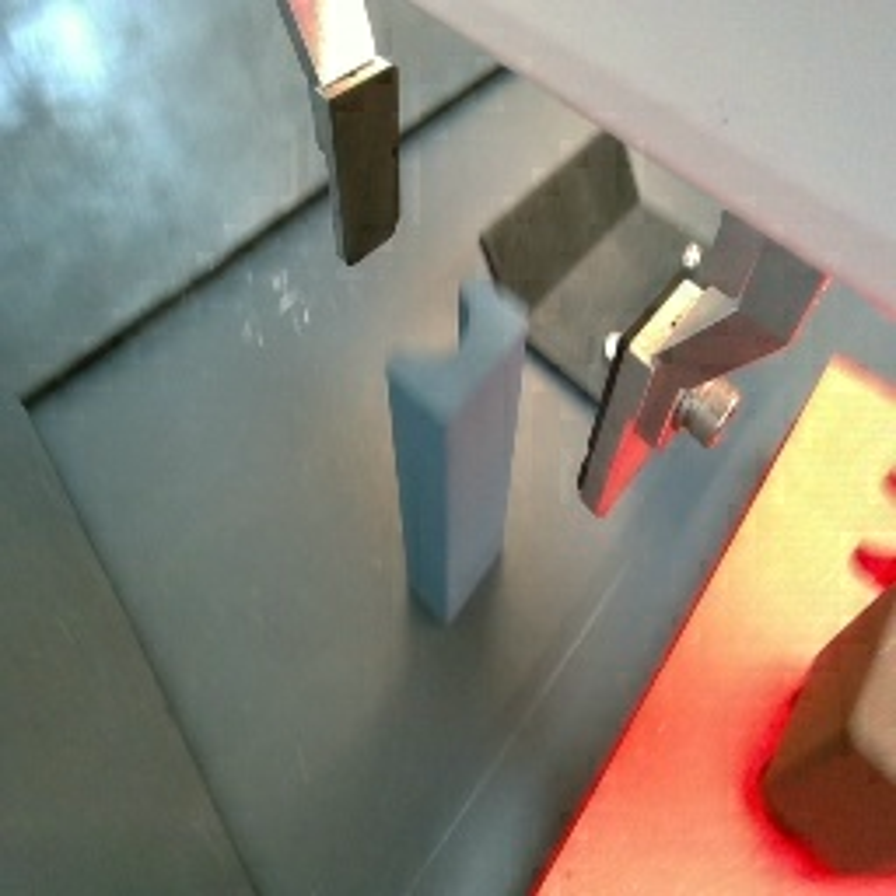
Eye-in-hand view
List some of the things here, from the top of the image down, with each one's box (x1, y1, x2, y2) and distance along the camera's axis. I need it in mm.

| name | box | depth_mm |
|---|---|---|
| blue rectangular block | [388, 284, 525, 623] | 144 |
| red board | [539, 364, 896, 896] | 145 |
| brown wooden block | [763, 588, 896, 872] | 116 |

